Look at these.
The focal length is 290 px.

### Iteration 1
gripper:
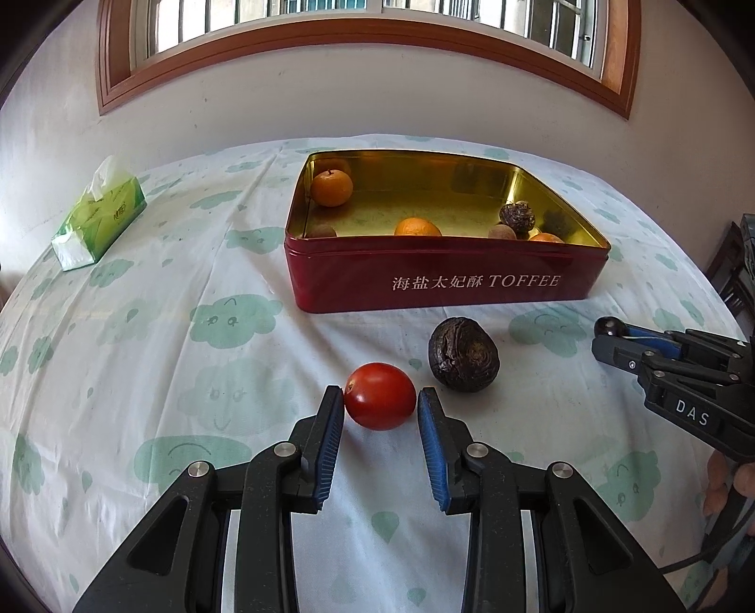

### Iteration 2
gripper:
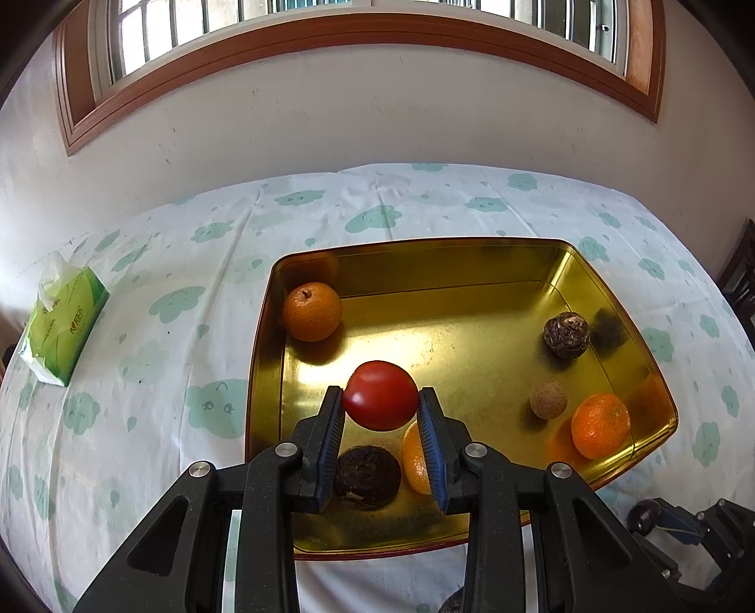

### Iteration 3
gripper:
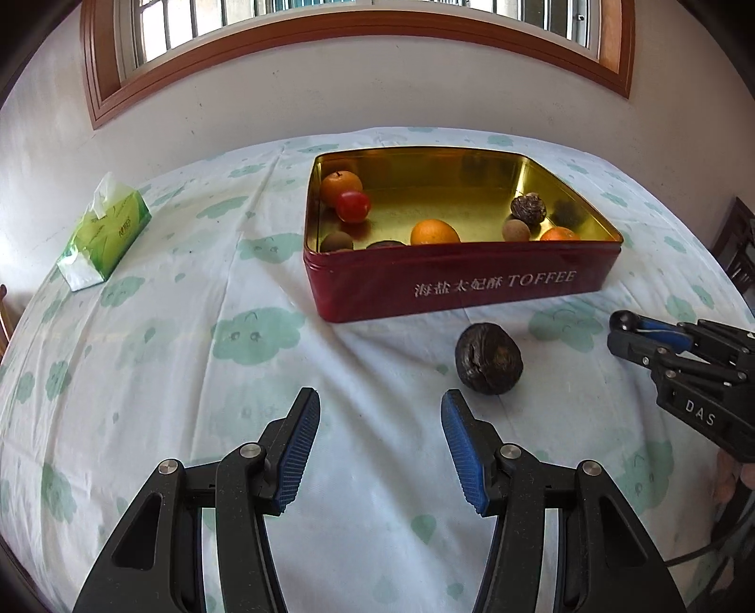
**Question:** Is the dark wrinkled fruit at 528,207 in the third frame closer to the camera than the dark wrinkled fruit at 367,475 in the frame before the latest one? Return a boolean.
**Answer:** false

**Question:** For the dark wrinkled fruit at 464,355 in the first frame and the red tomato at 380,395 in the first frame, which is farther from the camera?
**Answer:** the dark wrinkled fruit

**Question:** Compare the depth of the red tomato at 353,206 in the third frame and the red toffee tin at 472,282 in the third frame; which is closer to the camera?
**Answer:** the red toffee tin

